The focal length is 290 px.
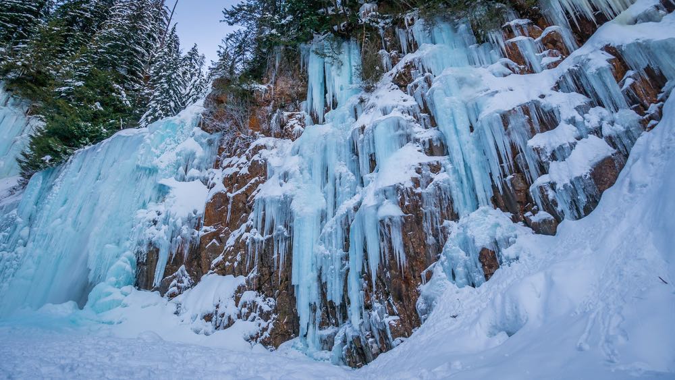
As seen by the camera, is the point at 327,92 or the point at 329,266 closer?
the point at 329,266

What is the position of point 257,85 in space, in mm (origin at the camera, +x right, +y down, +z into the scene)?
(-3317, -4338, 12117)

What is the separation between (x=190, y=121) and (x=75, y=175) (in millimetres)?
5196

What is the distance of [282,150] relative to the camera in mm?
10867

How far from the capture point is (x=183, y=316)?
29.3ft

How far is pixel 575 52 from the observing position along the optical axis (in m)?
6.83

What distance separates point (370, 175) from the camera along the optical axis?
8.27m

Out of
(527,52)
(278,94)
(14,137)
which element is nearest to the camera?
(527,52)

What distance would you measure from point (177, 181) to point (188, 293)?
4260 millimetres

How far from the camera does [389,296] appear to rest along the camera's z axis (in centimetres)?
674

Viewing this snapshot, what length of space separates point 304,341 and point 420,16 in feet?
37.0

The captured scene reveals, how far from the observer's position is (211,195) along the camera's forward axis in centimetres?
1073

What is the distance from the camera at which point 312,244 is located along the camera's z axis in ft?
28.1

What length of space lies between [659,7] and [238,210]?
39.4 ft

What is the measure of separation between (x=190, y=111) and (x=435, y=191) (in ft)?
35.6

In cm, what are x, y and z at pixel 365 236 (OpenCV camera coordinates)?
(71, 118, 742)

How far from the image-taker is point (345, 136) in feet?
31.8

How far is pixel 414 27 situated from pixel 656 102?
736 cm

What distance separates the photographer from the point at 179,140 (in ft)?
40.0

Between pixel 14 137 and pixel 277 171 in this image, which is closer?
pixel 277 171

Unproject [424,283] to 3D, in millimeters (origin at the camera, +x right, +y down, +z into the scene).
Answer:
(1948, 2076, 6512)

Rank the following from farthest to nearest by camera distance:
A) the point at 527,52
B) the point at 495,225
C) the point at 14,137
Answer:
1. the point at 14,137
2. the point at 527,52
3. the point at 495,225
